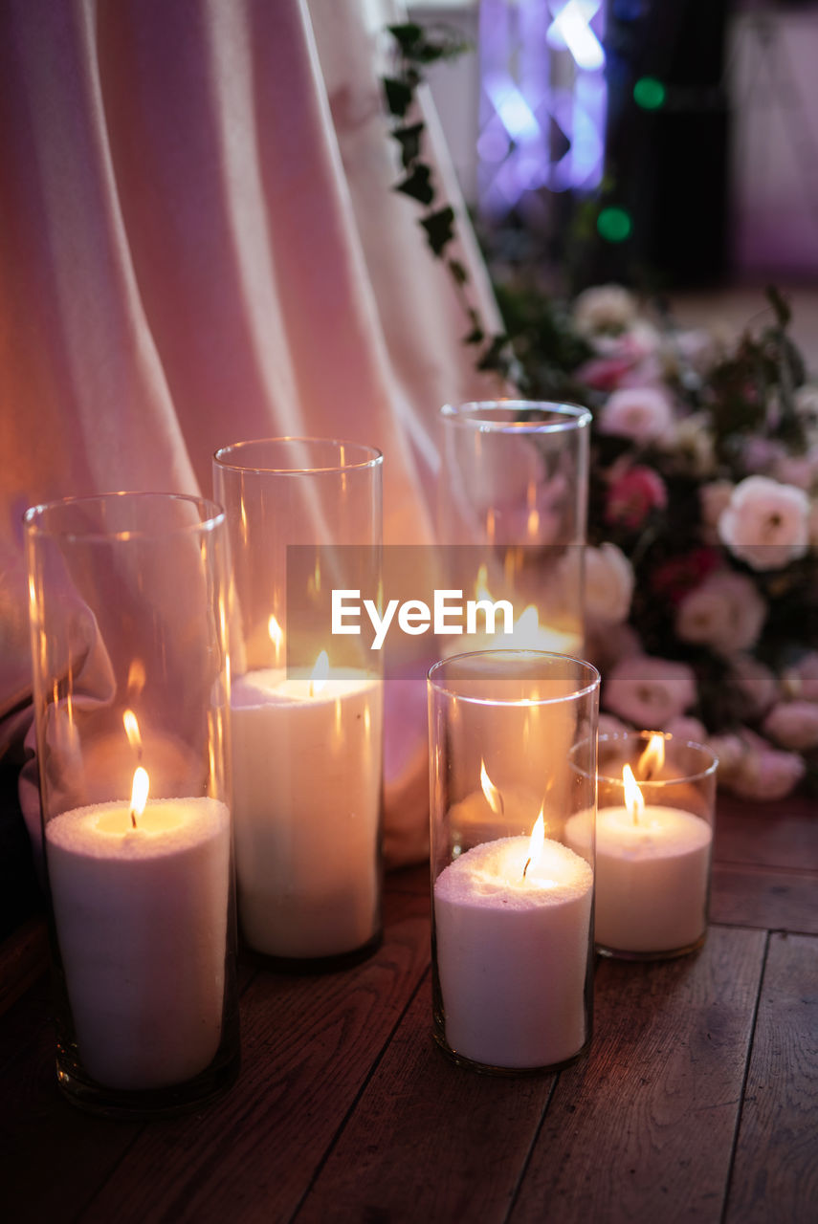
1. In this picture, how far from the camera is the candle at (143, 934)?
(a) 96.0 cm
(b) 201.5 cm
(c) 423.3 cm
(d) 889.0 cm
(a)
2. distance camera the ivy vine at (424, 182)
(a) 79.1 cm
(b) 128.4 cm
(b)
3. Is it the spot at (333, 745) or the pink rose at (650, 690) that's closer to the camera?
(a) the pink rose at (650, 690)
(b) the spot at (333, 745)
(b)
4. What's the camera's distance to the tall glass candle holder at (137, 797)?
(a) 52.4 cm
(b) 180.1 cm
(c) 334.0 cm
(d) 97.1 cm
(d)
5. Along the viewing direction, how far away is the clear glass rim at (117, 497)?
(a) 100.1 cm
(b) 218.4 cm
(c) 1039.7 cm
(d) 476.6 cm
(a)
6. From the camera's point of view, is the spot at (114, 594) more than 40 cm away?
(a) No
(b) Yes
(b)
7. Give me the range from the camera to the spot at (93, 824).
(a) 97.0 cm
(b) 299.7 cm
(c) 55.2 cm
(d) 170.5 cm
(a)
